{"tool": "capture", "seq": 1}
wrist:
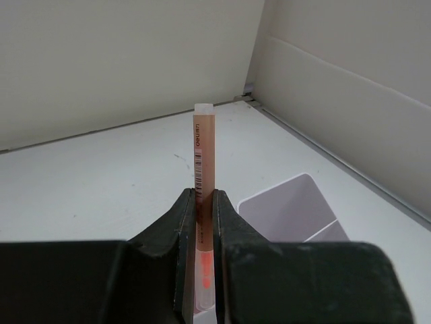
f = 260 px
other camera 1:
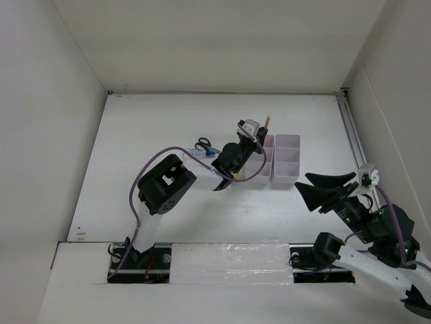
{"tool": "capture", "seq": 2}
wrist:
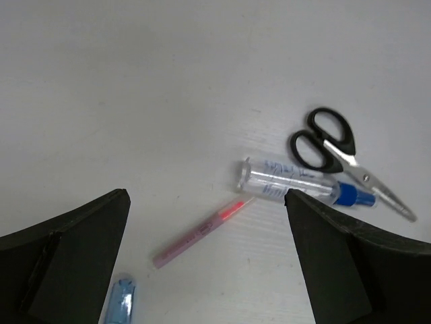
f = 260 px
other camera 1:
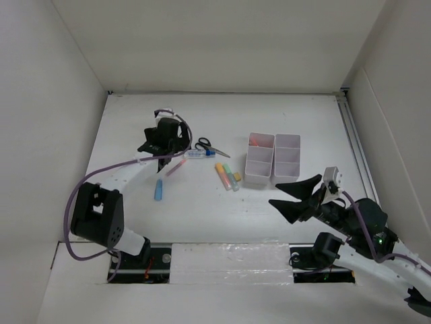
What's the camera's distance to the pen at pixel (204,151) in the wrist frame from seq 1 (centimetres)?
13.8 centimetres.
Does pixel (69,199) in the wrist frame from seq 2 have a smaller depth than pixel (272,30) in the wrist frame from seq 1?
Yep.
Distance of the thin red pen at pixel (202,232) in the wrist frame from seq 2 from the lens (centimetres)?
25.3 centimetres.
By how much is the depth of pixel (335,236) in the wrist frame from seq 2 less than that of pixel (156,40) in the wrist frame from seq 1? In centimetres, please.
36.2 centimetres.
